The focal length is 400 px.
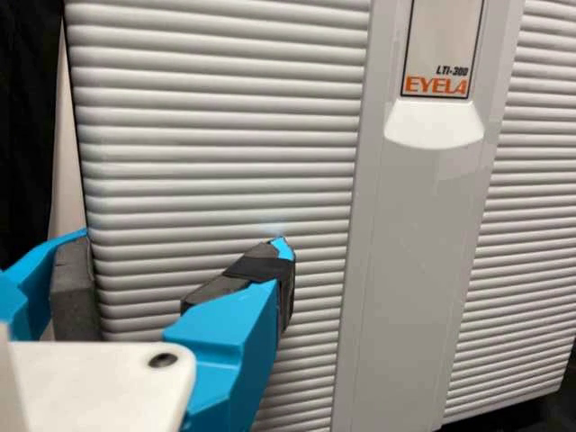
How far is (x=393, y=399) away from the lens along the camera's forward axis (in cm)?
25.0

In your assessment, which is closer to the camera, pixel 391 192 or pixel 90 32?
pixel 90 32

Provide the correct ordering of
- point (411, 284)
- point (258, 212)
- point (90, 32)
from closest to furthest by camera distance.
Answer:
point (90, 32), point (258, 212), point (411, 284)

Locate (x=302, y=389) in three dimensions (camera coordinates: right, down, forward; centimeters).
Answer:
(1.0, 9.9, 22.9)

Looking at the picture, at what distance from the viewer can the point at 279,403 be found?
228mm

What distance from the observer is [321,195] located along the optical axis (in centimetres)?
19.6

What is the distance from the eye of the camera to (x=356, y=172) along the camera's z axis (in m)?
0.197

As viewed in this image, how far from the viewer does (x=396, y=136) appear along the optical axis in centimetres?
19.7

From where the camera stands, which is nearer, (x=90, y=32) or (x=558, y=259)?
(x=90, y=32)

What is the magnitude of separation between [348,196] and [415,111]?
5.2 cm

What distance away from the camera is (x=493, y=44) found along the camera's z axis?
19.9 cm

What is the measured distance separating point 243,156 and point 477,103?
123mm

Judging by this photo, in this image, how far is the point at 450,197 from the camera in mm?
216

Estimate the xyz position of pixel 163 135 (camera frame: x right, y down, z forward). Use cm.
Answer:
(-5.1, -3.3, 16.8)

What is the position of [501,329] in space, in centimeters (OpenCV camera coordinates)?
(14.1, 7.5, 26.4)

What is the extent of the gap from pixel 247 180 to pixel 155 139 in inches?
1.70

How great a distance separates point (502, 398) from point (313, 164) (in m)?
0.229

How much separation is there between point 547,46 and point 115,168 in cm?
22.1

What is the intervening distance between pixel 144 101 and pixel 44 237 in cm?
77.5

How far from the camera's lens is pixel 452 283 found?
23.5 cm

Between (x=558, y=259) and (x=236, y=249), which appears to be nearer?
(x=236, y=249)

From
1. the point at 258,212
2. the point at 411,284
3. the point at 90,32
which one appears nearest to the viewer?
the point at 90,32

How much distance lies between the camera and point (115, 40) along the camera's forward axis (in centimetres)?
15.4
